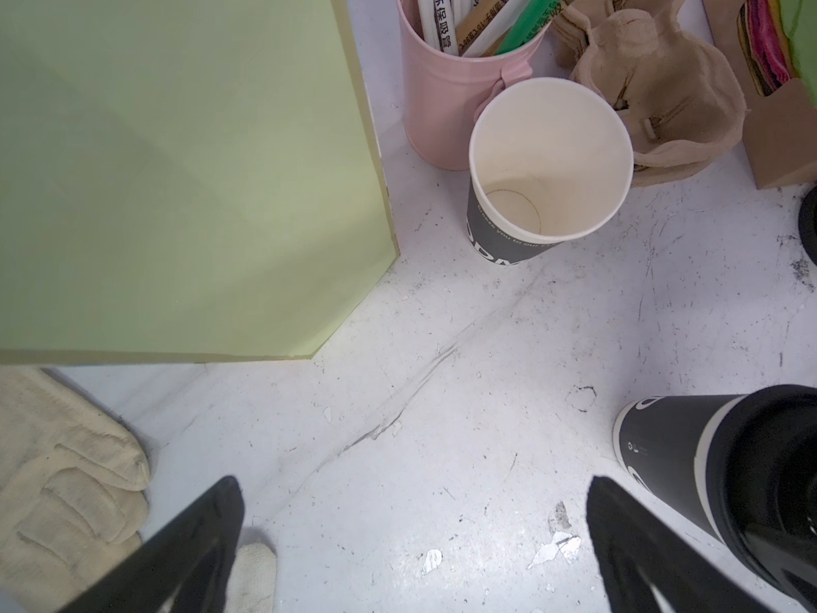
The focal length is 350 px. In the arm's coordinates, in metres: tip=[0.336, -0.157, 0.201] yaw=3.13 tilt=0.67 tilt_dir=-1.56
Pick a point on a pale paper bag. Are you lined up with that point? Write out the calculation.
Pale paper bag: at (149, 174)
Spot straight below the gripper: (419, 420)
Gap right in the image ≈ -0.057 m
Gap up in the image ≈ 0.071 m
Image right, in the arm's axes = (cos(yaw), sin(yaw)) = (cos(3.13), sin(3.13)) = (-1.000, 0.012)
Image up, in the arm's axes = (-sin(yaw), cos(yaw)) = (-0.012, -1.000)
Move = gap right × image right + gap up × image up = -0.057 × (-1.000, 0.012) + 0.071 × (-0.012, -1.000) = (0.056, -0.072) m
New position = tip + move = (0.336, -0.157) + (0.056, -0.072) = (0.392, -0.229) m
Length of the move = √(0.056² + (-0.072)²) = 0.091 m
Lined up (within 0.02 m)? 0.091 ≥ 0.02, so no
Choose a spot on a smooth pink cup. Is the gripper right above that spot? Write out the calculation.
Smooth pink cup: at (447, 90)
Spot straight below the gripper: (419, 420)
Gap right in the image ≈ 0.020 m
Gap up in the image ≈ 0.195 m
Image right, in the arm's axes = (cos(yaw), sin(yaw)) = (cos(3.13), sin(3.13)) = (-1.000, 0.012)
Image up, in the arm's axes = (-sin(yaw), cos(yaw)) = (-0.012, -1.000)
Move = gap right × image right + gap up × image up = 0.020 × (-1.000, 0.012) + 0.195 × (-0.012, -1.000) = (-0.022, -0.195) m
New position = tip + move = (0.336, -0.157) + (-0.022, -0.195) = (0.314, -0.352) m
Length of the move = √((-0.022)² + (-0.195)²) = 0.196 m
Lined up (within 0.02 m)? 0.196 ≥ 0.02, so no
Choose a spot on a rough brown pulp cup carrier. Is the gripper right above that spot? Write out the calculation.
Rough brown pulp cup carrier: at (654, 90)
Spot straight below the gripper: (419, 420)
Gap right in the image ≈ 0.189 m
Gap up in the image ≈ 0.238 m
Image right, in the arm's axes = (cos(yaw), sin(yaw)) = (cos(3.13), sin(3.13)) = (-1.000, 0.012)
Image up, in the arm's axes = (-sin(yaw), cos(yaw)) = (-0.012, -1.000)
Move = gap right × image right + gap up × image up = 0.189 × (-1.000, 0.012) + 0.238 × (-0.012, -1.000) = (-0.192, -0.236) m
New position = tip + move = (0.336, -0.157) + (-0.192, -0.236) = (0.144, -0.393) m
Length of the move = √((-0.192)² + (-0.236)²) = 0.304 m
Lined up (within 0.02 m)? 0.304 ≥ 0.02, so no
